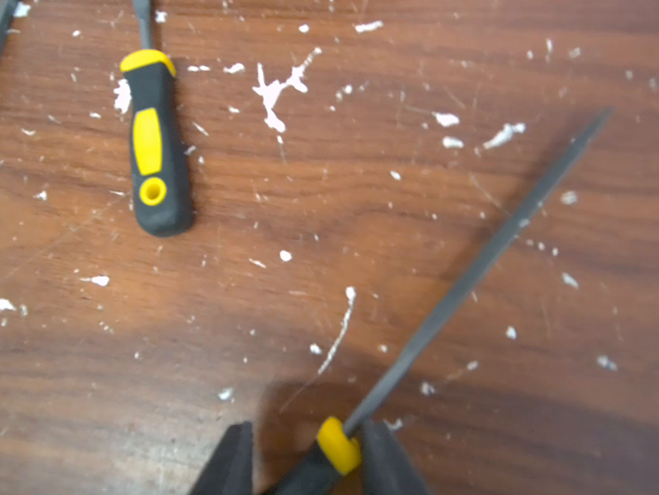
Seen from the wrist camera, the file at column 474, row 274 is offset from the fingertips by 6 cm right.
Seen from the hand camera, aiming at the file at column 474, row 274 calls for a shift up.
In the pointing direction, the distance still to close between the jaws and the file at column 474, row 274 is 3 cm.
